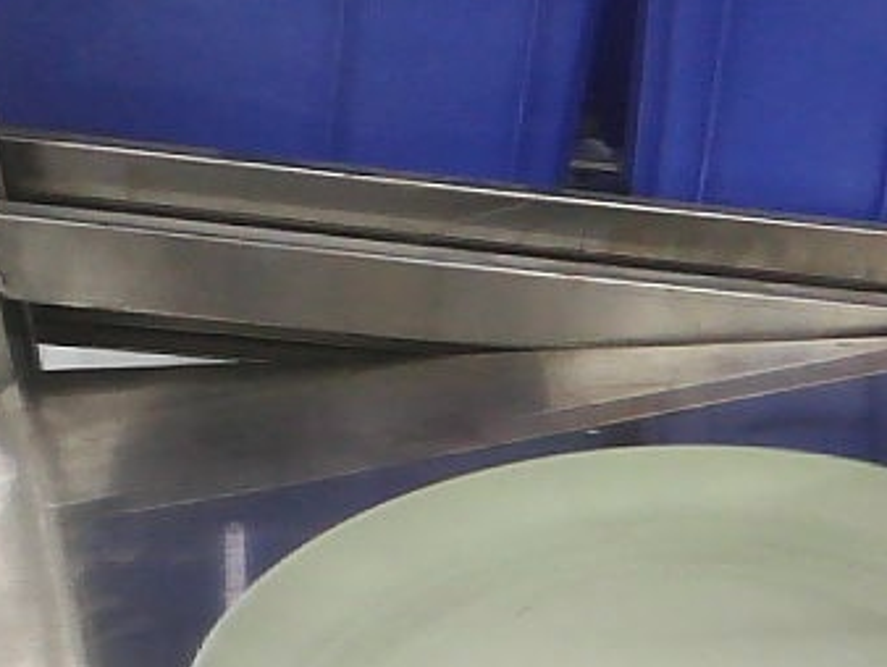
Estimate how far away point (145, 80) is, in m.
0.678
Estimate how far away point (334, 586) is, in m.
0.361
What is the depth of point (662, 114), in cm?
68.0
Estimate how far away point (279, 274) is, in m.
0.601
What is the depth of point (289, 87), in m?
0.693
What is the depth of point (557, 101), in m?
0.721
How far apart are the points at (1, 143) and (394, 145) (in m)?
0.201
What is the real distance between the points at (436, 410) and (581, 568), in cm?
25.9
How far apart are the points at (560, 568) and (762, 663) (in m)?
0.082
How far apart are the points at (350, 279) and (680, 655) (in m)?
0.333
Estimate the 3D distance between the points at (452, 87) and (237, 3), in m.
0.117
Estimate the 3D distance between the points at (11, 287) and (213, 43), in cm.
17.5
